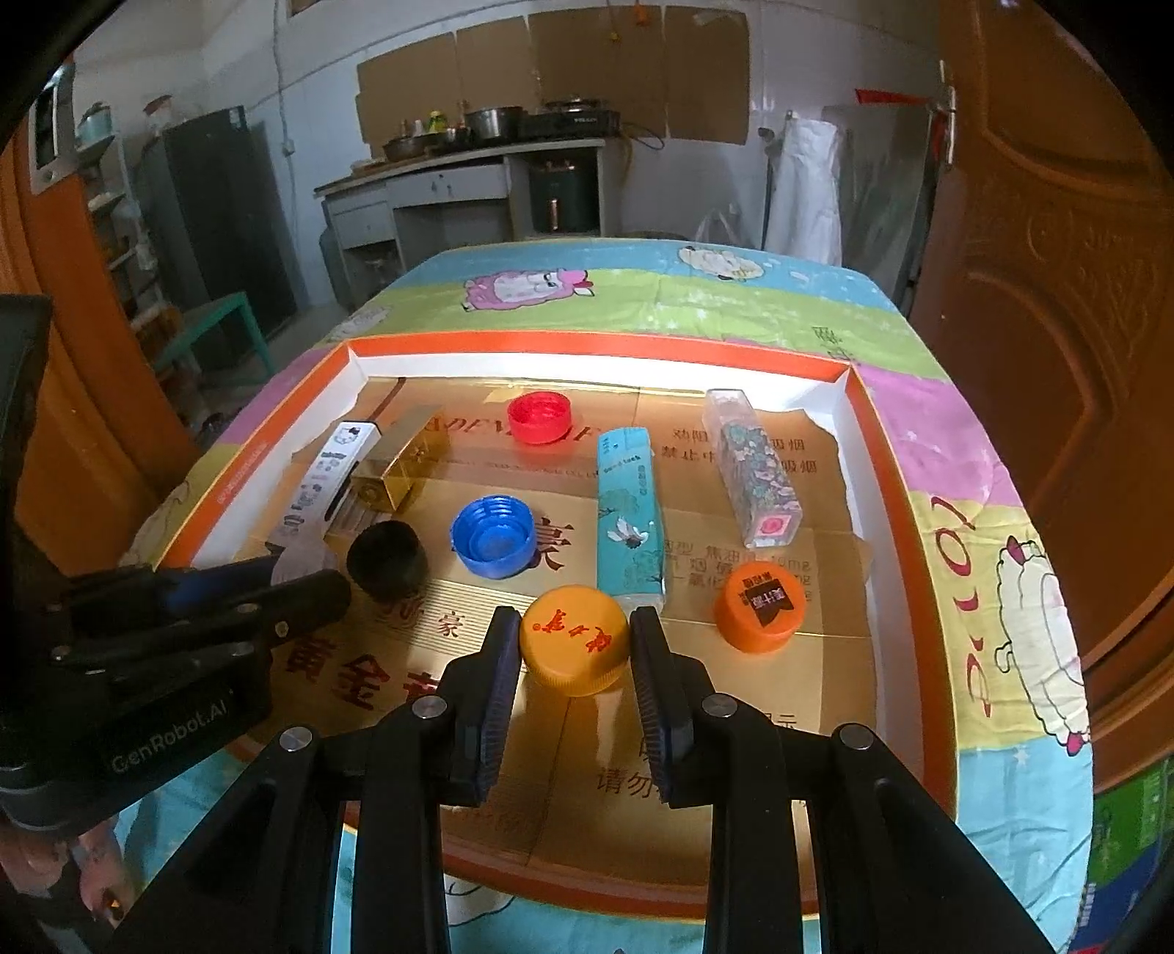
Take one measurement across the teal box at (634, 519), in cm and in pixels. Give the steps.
Real size ~ 2.3 cm
Opposite edges: (597, 519), (661, 519)
Apparent size = 661 - 597 = 64 px
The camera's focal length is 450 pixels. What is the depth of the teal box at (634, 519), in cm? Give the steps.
Depth = focal length * real size / apparent size = 450 * 2.3 / 64 = 16.2 cm
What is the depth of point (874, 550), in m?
0.150
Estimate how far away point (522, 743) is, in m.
0.122
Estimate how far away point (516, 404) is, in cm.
21.5
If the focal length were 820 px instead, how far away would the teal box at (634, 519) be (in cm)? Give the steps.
Depth = focal length * real size / apparent size = 820 * 2.3 / 64 = 29.5 cm
